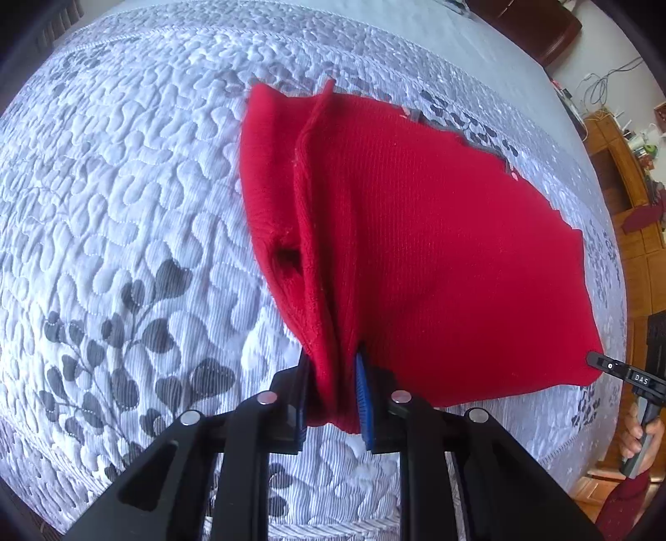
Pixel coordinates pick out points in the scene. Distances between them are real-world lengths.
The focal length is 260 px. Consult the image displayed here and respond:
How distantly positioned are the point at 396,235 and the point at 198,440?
5.79 inches

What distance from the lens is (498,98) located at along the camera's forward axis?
31.5cm

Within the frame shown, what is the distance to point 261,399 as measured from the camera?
74 mm

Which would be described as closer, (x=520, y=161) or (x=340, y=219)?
(x=340, y=219)

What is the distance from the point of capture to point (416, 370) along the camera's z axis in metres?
0.145

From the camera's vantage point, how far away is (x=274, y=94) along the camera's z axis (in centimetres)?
16.5

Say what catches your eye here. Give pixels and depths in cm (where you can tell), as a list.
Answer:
- wooden cabinet (624, 179)
- white quilted bedspread (125, 187): 12.8 cm
- red knit garment (416, 249): 15.8 cm

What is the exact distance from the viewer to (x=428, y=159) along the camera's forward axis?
18.5cm

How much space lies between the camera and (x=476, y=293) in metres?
0.172

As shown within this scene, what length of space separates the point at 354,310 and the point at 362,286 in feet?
0.058

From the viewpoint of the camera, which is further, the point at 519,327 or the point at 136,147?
the point at 519,327

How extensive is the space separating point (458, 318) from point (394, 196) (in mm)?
95

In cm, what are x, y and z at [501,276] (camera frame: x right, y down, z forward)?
(14.7, -0.6, 18.6)

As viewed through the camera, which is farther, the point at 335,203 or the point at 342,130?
the point at 342,130

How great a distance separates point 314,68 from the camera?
20.5 cm

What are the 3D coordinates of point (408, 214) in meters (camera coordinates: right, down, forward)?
(0.052, -0.047, 0.163)

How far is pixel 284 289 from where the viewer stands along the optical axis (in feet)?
0.411

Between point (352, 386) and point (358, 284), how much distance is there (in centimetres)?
5.3
